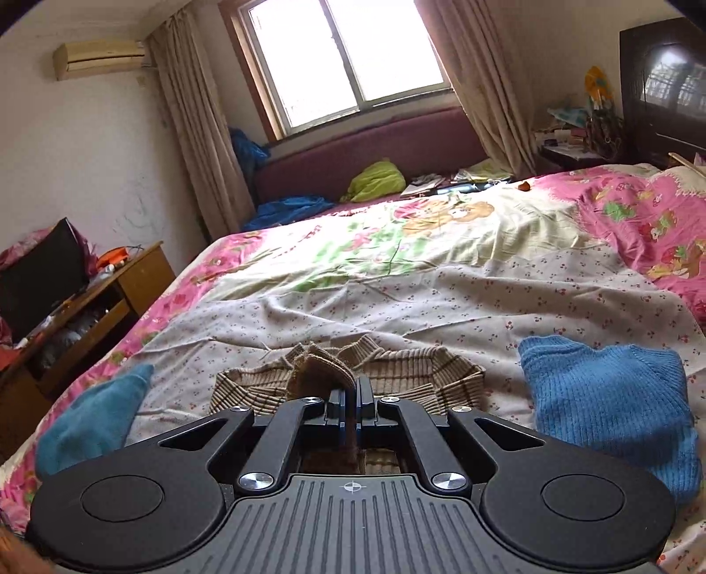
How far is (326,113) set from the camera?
7.307ft

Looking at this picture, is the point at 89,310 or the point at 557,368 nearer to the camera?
the point at 557,368

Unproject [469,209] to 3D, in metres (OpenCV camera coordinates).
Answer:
(0.344, -0.283, 0.912)

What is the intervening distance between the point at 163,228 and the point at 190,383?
204.8 centimetres

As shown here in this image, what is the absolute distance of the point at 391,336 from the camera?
507 millimetres

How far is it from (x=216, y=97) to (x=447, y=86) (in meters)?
1.713

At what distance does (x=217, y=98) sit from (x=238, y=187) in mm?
775

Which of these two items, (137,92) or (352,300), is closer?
(352,300)

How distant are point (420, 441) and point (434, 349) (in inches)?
14.54

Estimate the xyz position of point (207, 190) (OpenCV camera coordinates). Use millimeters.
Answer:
(-1134, -884, 2265)

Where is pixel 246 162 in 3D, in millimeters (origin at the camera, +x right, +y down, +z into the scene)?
(-819, -1085, 2260)

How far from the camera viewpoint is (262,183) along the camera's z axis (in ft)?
7.609

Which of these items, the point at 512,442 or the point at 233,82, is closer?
the point at 512,442

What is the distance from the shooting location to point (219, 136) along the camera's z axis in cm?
210.1

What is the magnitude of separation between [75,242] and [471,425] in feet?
6.644

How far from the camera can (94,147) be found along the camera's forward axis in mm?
1506

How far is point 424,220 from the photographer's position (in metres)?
0.937

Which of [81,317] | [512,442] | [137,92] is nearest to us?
[512,442]

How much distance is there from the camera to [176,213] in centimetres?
222.8

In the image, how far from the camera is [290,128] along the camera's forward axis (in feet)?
7.589

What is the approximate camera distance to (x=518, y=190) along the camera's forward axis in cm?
92.9

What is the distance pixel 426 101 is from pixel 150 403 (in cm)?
223.1

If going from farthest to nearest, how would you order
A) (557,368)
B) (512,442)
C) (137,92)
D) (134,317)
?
(137,92)
(134,317)
(557,368)
(512,442)
